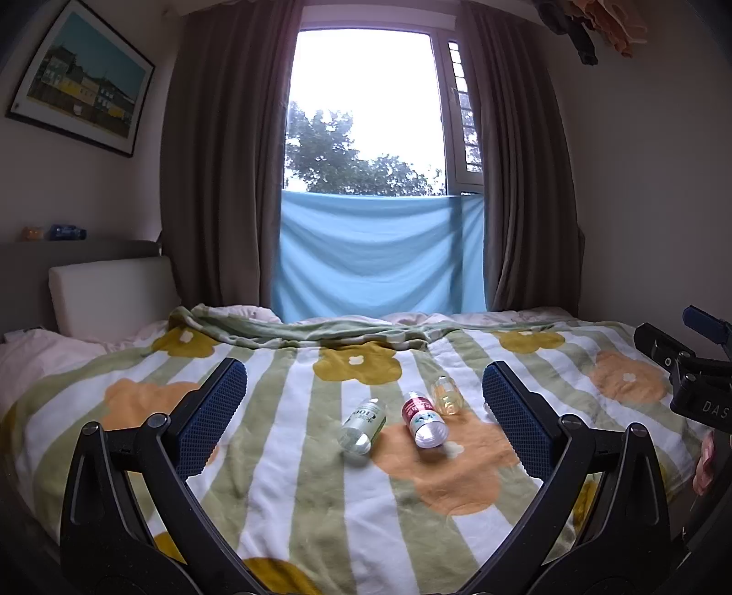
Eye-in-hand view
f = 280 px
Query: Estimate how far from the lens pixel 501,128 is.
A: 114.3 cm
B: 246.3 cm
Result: A: 114.3 cm
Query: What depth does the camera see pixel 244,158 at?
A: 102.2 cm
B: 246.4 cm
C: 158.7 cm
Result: A: 102.2 cm
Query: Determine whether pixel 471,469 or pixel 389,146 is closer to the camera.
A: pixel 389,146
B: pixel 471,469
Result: B: pixel 471,469
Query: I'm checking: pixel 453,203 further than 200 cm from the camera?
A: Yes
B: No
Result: B: No
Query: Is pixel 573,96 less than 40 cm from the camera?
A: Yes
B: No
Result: B: No
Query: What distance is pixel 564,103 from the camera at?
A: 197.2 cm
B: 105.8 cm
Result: B: 105.8 cm
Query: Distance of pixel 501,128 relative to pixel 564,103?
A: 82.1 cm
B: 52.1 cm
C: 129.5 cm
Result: B: 52.1 cm
